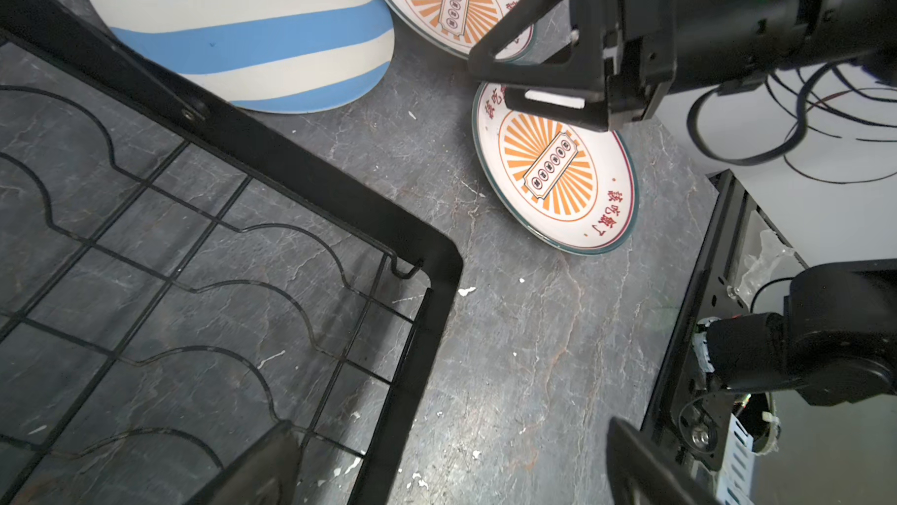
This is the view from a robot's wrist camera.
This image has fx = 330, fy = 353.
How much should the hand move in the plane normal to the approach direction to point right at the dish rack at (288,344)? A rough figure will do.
left: 10 cm; down: 5 cm
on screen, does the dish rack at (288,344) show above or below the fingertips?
above
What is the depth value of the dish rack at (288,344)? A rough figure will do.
19 cm
